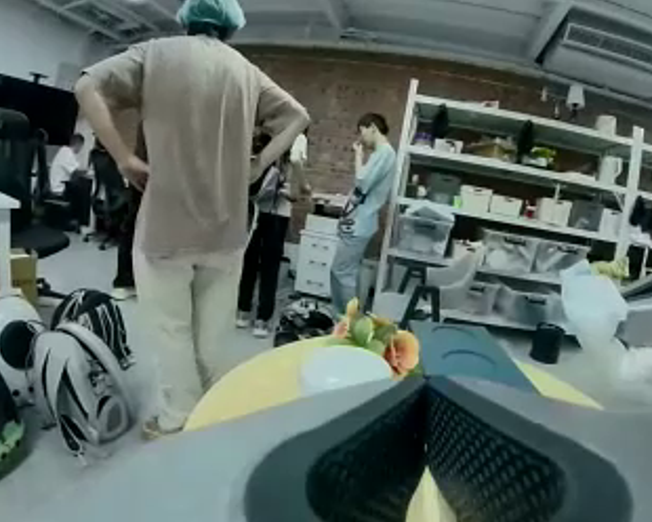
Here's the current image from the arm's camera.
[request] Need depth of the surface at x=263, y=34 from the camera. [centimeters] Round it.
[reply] 329 cm
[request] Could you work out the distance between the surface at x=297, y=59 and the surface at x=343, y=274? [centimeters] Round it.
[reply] 262 cm
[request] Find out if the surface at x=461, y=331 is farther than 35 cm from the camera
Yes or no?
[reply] Yes
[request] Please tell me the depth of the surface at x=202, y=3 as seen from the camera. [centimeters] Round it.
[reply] 91 cm
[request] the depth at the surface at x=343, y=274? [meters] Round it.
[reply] 2.24 m
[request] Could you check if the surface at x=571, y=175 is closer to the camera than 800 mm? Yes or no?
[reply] No
